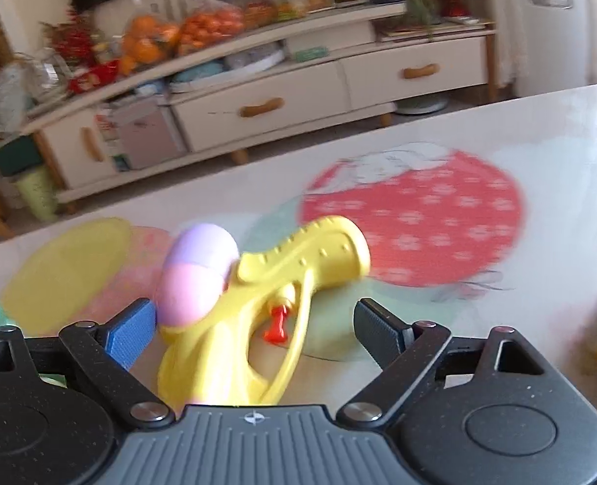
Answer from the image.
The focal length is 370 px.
<question>I want the one farther from the camera, pixel column 288, row 416 or pixel column 324, row 65.</question>
<answer>Pixel column 324, row 65</answer>
<question>How much distance separates the camera from pixel column 196, row 153? A rough figure will do. Say it as you would aloud.</question>
<answer>One hundred forty-two centimetres</answer>
<question>Estimate the real-world distance between pixel column 304, row 86 and pixel column 269, row 64. A rough figure will do. Say it as you would aloud.</question>
<answer>Sixteen centimetres</answer>
